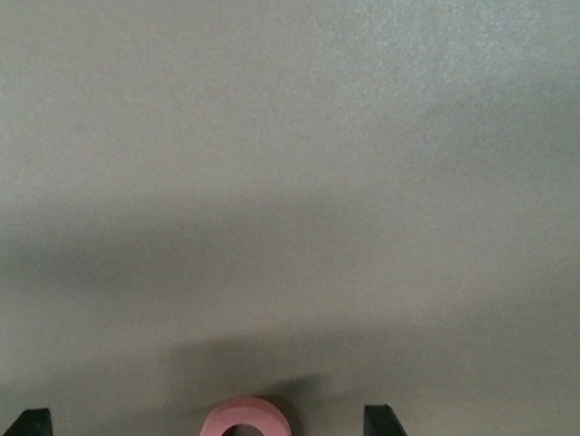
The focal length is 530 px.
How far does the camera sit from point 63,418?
0.188 metres
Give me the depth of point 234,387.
0.187 metres
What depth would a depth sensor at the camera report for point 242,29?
0.170 metres
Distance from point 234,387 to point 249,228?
0.058 metres
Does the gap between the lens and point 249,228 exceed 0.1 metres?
Yes
